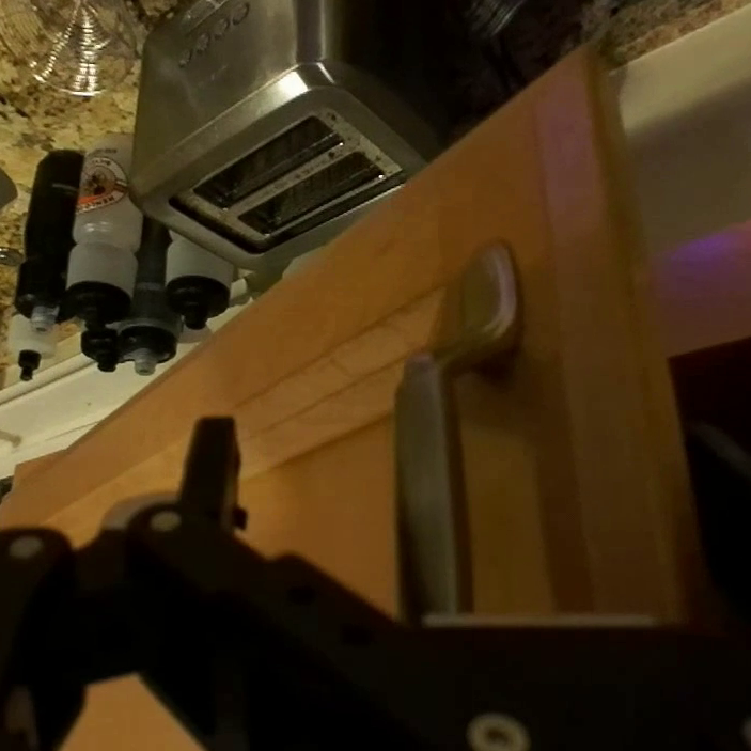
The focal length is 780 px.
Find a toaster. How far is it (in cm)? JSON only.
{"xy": [288, 113], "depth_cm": 60.8}
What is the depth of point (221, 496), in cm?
13.0
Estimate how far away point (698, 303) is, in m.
0.260
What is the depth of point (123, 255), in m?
0.873
